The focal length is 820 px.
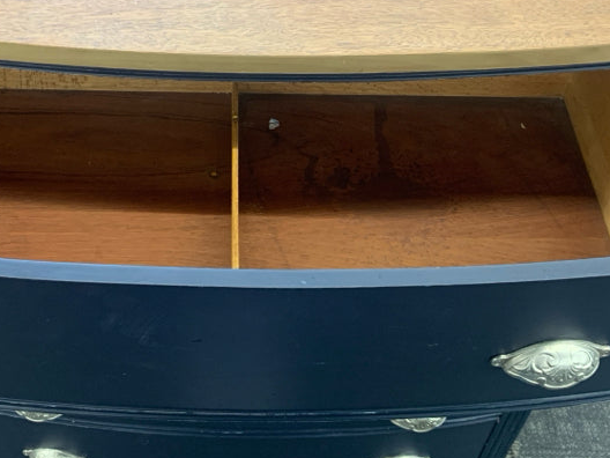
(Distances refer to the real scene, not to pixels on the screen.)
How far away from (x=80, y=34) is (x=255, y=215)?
1.02 feet

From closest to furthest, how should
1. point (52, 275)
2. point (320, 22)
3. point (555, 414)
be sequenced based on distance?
1. point (52, 275)
2. point (320, 22)
3. point (555, 414)

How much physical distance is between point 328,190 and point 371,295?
333 mm

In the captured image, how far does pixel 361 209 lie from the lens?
840 millimetres

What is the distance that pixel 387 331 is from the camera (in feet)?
1.88

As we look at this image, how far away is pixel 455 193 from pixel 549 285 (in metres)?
0.33

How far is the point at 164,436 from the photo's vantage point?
0.79 metres

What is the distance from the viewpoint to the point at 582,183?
88 centimetres

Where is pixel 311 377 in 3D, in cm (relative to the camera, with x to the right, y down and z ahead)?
(0, 11, 62)

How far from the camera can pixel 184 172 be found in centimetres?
84

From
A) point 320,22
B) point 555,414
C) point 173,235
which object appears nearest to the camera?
point 320,22

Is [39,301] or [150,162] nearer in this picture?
[39,301]

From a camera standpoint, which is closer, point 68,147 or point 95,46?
point 95,46

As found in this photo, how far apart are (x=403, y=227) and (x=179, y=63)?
0.34 m

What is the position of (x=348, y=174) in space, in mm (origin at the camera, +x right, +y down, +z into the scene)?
(45, -58, 865)

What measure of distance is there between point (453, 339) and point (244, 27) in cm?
27

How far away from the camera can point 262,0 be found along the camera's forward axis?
0.60 m

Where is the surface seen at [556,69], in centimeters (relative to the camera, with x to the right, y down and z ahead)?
(19, -12, 63)

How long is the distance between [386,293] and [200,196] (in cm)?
35

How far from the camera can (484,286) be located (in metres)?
0.53

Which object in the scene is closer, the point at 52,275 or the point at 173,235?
the point at 52,275

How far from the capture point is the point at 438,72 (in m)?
0.61

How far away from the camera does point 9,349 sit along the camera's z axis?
583 millimetres
